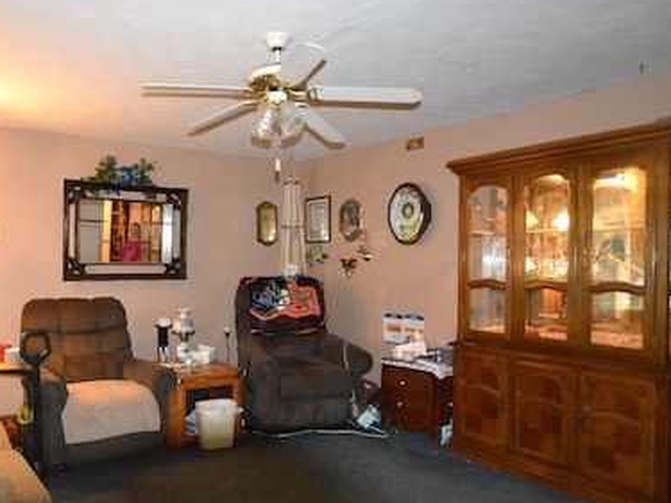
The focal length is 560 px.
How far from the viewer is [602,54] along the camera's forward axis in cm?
313

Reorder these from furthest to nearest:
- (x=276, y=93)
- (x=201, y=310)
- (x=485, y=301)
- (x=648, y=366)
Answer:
(x=201, y=310), (x=485, y=301), (x=648, y=366), (x=276, y=93)

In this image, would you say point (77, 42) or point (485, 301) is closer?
point (77, 42)

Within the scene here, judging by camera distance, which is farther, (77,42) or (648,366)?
(648,366)

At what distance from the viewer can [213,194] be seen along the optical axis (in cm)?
543

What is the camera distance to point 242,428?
425 centimetres

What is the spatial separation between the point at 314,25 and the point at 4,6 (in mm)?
1333

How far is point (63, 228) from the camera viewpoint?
14.9ft

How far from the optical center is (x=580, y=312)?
11.3 ft

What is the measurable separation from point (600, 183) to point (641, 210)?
0.26 meters

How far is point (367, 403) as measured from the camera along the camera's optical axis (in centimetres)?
467

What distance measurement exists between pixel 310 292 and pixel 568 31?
2.98 metres

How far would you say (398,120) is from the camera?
4387mm

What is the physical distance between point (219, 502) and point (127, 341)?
175cm

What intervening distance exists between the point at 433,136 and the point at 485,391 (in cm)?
206

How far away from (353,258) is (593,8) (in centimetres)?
323

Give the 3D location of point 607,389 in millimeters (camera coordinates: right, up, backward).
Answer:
(1460, -753, -3271)

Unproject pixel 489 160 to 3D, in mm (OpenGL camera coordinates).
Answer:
(988, 598, -3856)

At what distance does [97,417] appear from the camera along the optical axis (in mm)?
3427

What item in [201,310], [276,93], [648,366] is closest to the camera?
[276,93]

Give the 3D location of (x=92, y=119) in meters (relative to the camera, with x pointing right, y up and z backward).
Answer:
(-1.84, 1.00, -4.06)

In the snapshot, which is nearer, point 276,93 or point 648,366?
point 276,93

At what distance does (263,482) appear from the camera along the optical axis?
11.0 ft
